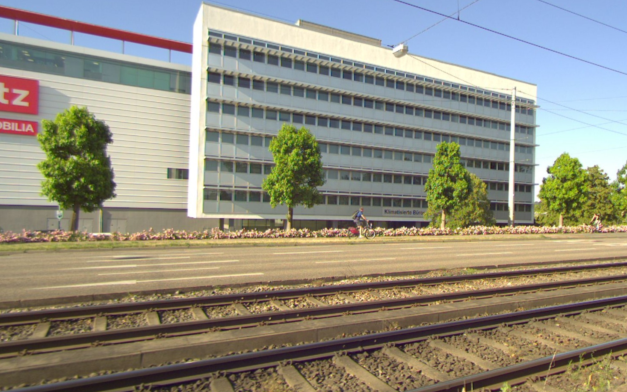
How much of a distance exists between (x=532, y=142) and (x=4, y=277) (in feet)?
260

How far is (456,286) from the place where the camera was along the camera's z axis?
8.77m

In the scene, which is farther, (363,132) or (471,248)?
(363,132)

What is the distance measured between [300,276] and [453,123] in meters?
63.7

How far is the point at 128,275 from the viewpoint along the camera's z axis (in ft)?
33.5

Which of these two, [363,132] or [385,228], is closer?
[385,228]

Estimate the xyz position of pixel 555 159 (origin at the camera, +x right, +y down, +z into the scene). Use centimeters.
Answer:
(2185, -316, 3614)

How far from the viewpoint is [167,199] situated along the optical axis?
6641 centimetres

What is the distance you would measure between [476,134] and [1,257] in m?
66.3

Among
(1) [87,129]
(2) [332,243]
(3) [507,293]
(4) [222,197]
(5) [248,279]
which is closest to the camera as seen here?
(3) [507,293]

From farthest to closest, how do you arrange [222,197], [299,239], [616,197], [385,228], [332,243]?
[222,197] > [616,197] > [385,228] > [299,239] > [332,243]

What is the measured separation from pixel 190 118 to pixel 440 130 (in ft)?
122

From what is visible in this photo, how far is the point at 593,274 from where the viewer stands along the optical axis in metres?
9.51

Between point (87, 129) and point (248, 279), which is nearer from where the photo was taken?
point (248, 279)

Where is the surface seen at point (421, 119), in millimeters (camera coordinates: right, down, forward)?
(16945, -11462, 64695)

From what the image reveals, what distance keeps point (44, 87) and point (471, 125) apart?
63.0 m

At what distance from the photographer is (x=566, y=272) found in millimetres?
10753

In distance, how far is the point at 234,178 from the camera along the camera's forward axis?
175 ft

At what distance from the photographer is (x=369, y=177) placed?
6084cm

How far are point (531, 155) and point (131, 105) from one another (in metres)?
67.7

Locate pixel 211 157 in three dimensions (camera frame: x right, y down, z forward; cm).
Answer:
(-1210, -444, 5240)

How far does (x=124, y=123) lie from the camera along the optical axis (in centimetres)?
6432

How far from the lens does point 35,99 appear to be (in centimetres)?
6014
